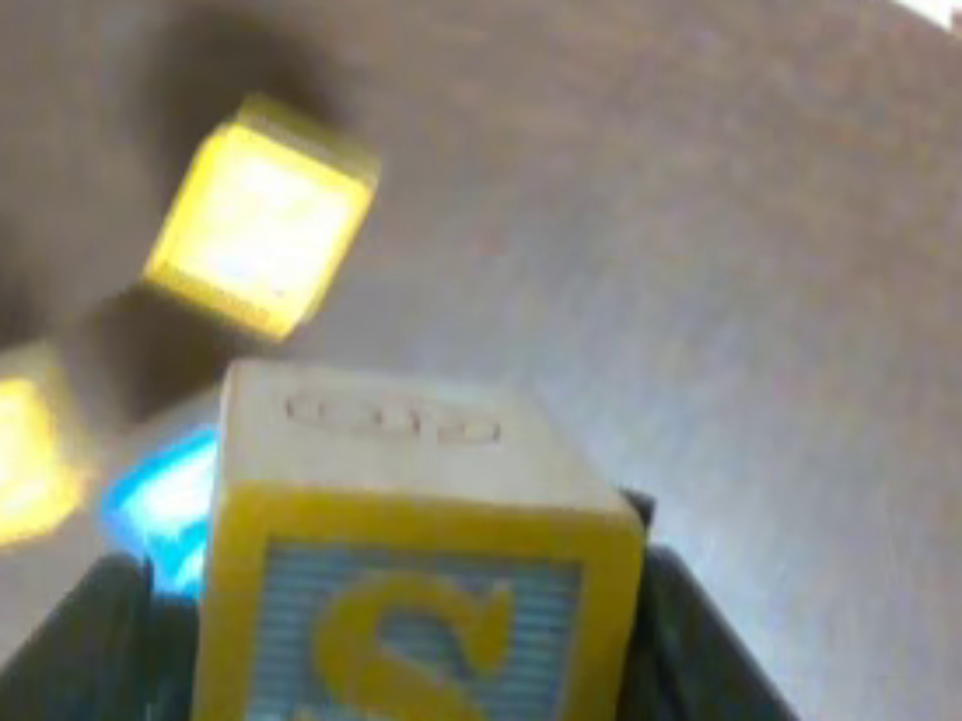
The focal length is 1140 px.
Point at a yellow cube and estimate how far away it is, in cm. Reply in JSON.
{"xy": [274, 197], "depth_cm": 20.4}
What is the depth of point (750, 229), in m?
0.242
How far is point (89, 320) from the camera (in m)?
0.240
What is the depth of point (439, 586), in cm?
7.8
